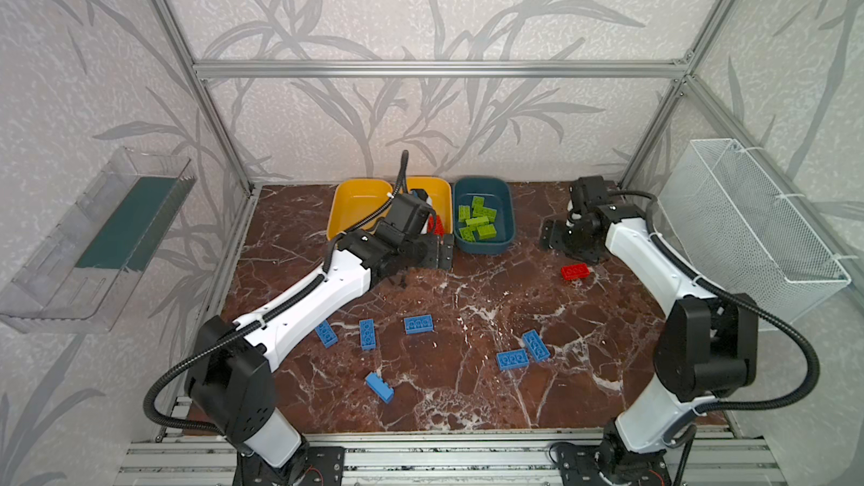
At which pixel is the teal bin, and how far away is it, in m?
(495, 246), 1.077 m
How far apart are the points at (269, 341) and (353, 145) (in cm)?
80.0
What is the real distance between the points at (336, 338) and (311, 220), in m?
0.39
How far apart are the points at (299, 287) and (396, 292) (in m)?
0.50
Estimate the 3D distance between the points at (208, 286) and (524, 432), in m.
0.86
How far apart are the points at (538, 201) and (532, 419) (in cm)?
61.8
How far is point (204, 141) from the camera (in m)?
1.05
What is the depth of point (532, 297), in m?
0.99
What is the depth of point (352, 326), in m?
0.93
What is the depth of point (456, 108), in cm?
107.8
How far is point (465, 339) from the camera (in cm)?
91.8
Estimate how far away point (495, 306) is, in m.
0.97
